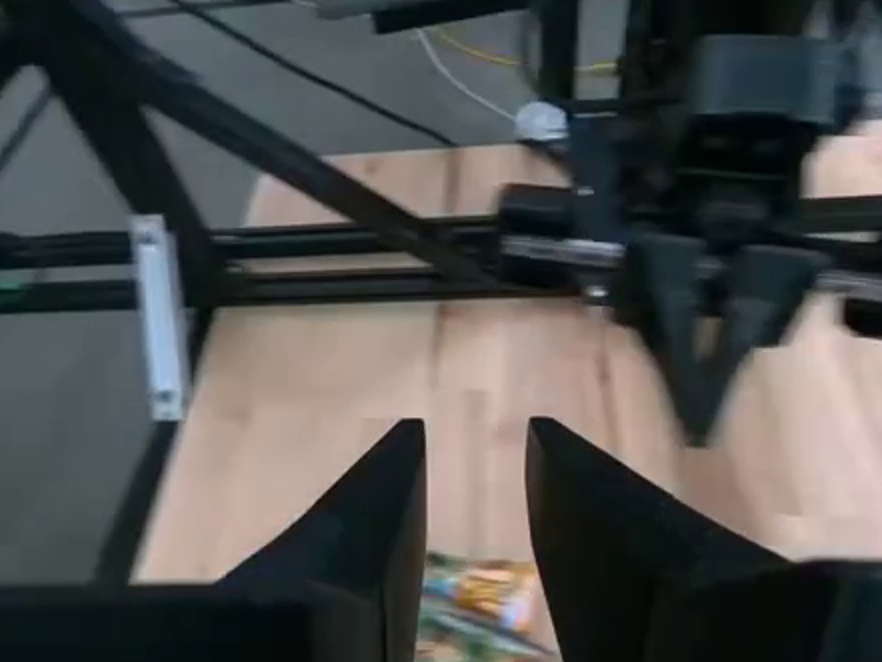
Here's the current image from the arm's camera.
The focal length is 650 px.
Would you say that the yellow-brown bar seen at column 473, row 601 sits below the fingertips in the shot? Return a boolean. true
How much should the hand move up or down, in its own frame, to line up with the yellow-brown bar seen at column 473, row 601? 8.6 in down
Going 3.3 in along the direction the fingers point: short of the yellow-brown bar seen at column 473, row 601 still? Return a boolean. true
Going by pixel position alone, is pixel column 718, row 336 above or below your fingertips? above
